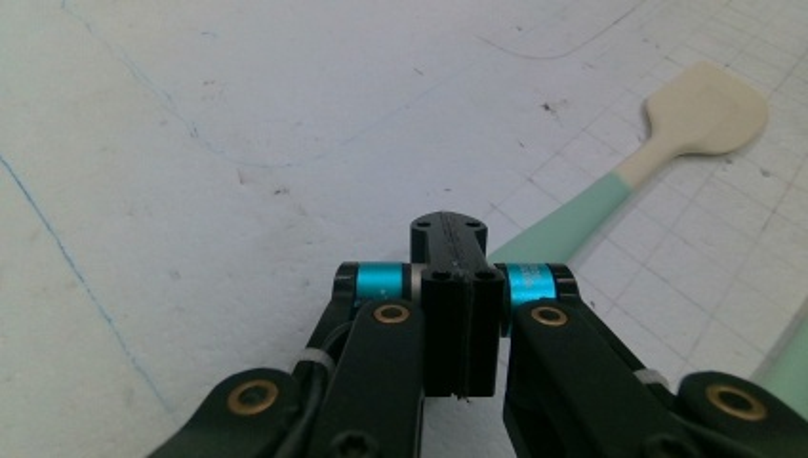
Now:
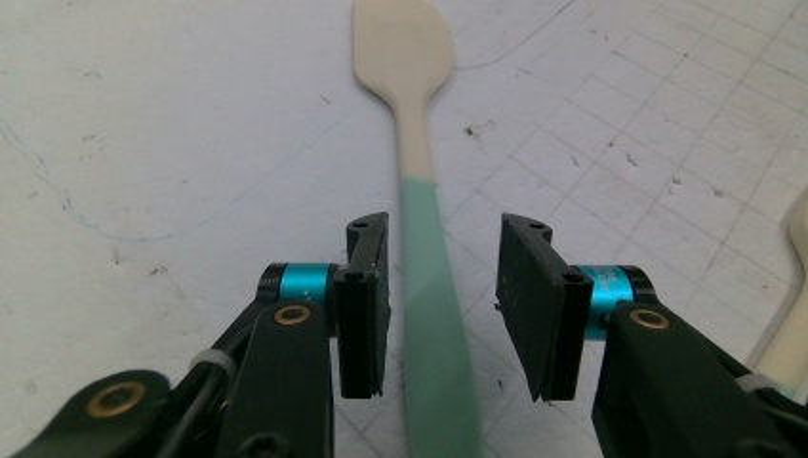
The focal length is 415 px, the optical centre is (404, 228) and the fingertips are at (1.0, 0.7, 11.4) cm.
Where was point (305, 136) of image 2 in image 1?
[404, 98]
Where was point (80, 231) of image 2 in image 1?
[208, 155]
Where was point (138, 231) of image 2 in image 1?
[260, 159]
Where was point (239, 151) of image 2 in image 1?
[345, 104]
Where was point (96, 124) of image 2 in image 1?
[215, 73]
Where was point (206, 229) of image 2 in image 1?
[322, 163]
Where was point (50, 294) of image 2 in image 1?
[185, 203]
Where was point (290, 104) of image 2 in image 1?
[388, 71]
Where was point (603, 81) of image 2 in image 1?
[658, 79]
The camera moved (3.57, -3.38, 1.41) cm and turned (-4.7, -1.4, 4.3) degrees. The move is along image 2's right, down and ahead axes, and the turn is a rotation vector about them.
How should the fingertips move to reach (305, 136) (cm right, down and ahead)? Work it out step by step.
Same point in image 1: (404, 98)
Lens distortion: small
Corrected for the turn = (404, 98) rotated by (4.7, 1.4, -4.3) degrees = (403, 60)
Disparity in x = 403 - 305 = 98 px
Pixels from centre = 403 - 404 = -1 px
Depth = (focal length · move right - pixels from centre · move ahead) / disparity = (415 · 3.57 - (-1) · 1.41) / 98 = (1481.55 - (-1.41)) / 98 = 1482.96 / 98 = 15.1 cm
Right of the camera = (x - centre x) · depth / focal length = (305 - 404) · 15.1 / 415 = -3.6 cm
Down from the camera = (y - centre y) · depth / focal length = (136 - 228) · 15.1 / 415 = -3.3 cm
Offset = (right, down, depth) - fingertips = (-3.6, -3.3, 15.1) - (1.0, 0.7, 11.4) = (-4.6, -4.0, 3.7) cm
Is that point where the fingertips would close? no
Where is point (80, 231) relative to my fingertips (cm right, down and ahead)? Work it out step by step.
Same point in image 1: (208, 155)
Lens distortion: small
Corrected for the turn = (208, 155) rotated by (4.7, 1.4, -4.3) degrees = (211, 135)
Disparity in x = 211 - 80 = 131 px
Pixels from centre = 211 - 404 = -193 px
Depth = (focal length · move right - pixels from centre · move ahead) / disparity = (415 · 3.57 - (-193) · 1.41) / 131 = (1481.55 - (-272.13)) / 131 = 1753.68 / 131 = 13.4 cm
Right of the camera = (x - centre x) · depth / focal length = (80 - 404) · 13.4 / 415 = -10.5 cm
Down from the camera = (y - centre y) · depth / focal length = (231 - 228) · 13.4 / 415 = 0.1 cm
Offset = (right, down, depth) - fingertips = (-10.5, 0.1, 13.4) - (1.0, 0.7, 11.4) = (-11.5, -0.6, 2.0) cm
Is that point where the fingertips would close? no
